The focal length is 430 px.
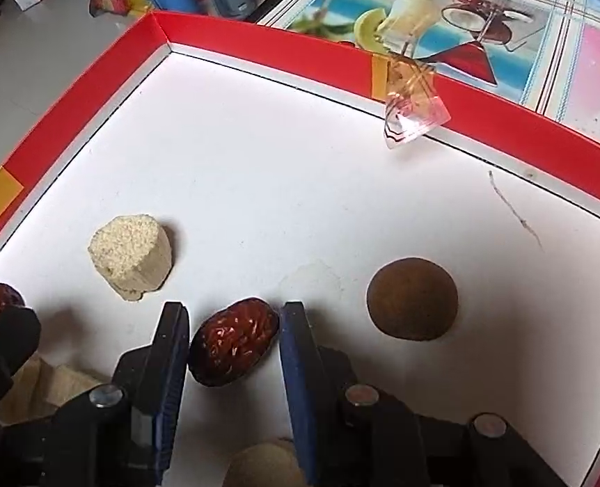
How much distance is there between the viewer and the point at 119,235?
0.456 feet

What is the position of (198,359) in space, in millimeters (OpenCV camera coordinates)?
(-28, 33, 116)

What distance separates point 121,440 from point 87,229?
0.122 metres

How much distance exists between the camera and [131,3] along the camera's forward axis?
5.423 feet

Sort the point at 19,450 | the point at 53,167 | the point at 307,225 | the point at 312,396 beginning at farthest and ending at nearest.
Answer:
the point at 53,167 → the point at 307,225 → the point at 312,396 → the point at 19,450

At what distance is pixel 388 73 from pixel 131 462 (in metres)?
0.137

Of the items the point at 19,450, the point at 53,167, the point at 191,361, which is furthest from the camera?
the point at 53,167

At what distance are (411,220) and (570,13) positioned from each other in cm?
17.5

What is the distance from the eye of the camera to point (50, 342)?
145mm

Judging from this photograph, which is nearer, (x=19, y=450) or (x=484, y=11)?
(x=19, y=450)

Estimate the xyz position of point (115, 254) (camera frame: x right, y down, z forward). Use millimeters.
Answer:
(-62, 5, 135)

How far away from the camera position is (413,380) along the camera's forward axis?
0.391 ft

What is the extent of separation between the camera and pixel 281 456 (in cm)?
10.1

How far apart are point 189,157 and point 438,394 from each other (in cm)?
13.1

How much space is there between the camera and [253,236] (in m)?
0.150

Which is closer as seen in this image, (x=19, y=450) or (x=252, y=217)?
(x=19, y=450)

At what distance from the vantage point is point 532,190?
137 mm

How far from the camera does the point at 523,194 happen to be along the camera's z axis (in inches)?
5.40

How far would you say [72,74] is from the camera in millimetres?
1586

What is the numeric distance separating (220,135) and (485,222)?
0.111m

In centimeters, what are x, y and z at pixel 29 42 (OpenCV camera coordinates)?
(-153.1, -115.1, 190.3)

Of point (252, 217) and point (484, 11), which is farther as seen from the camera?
point (484, 11)

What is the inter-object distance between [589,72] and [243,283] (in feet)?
0.629
